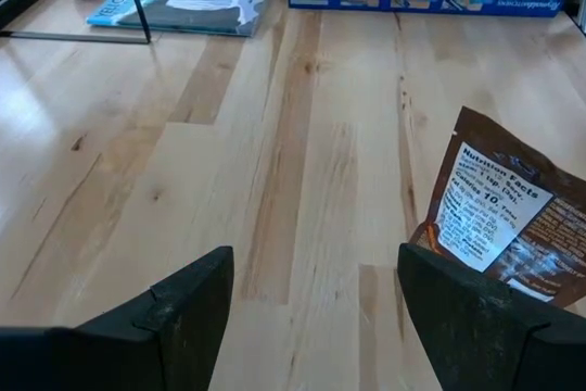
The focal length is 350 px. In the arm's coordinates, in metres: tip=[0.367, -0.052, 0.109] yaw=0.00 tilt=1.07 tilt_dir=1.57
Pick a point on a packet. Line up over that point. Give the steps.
Packet: at (522, 222)
Where the gripper would land: (299, 368)
Offset right in the picture ≈ 0.093 m
Offset up in the picture ≈ 0.033 m
Picture right, in the arm's axes = (cos(yaw), sin(yaw)) = (cos(0.00), sin(0.00)) = (1.000, 0.000)
Picture up, in the arm's axes = (-sin(yaw), cos(yaw)) = (0.000, 1.000)
Move = offset right × picture right + offset up × picture up = 0.093 × (1.000, 0.000) + 0.033 × (0.000, 1.000) = (0.093, 0.033) m
Goal = tip + move = (0.367, -0.052) + (0.093, 0.033) = (0.460, -0.019) m
Distance to move = √(0.093² + 0.033²) = 0.099 m
Lined up before the move (within 0.02 m)? 0.099 ≥ 0.02, so no
